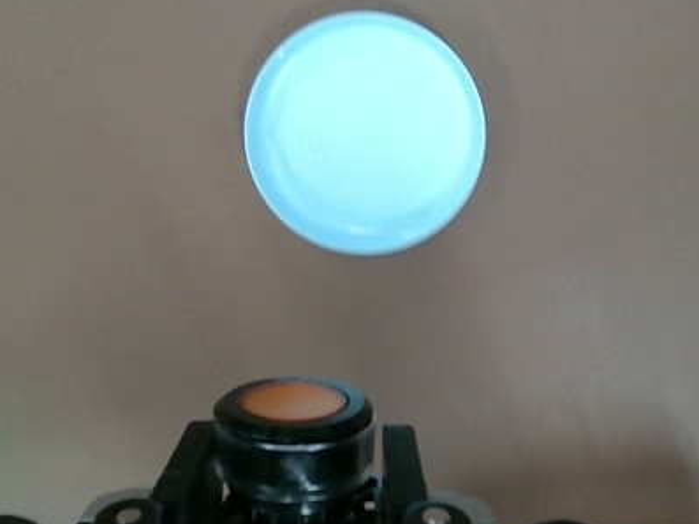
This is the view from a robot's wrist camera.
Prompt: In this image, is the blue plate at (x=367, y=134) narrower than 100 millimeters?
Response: No.

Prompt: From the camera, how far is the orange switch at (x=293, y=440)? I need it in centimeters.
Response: The distance from the camera to the orange switch at (x=293, y=440) is 14.0 centimeters.

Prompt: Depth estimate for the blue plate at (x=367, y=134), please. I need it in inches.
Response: The estimated depth of the blue plate at (x=367, y=134) from the camera is 21.3 inches.

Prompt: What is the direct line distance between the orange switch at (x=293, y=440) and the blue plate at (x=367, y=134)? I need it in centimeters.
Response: Between the orange switch at (x=293, y=440) and the blue plate at (x=367, y=134), the distance is 41.9 centimeters.

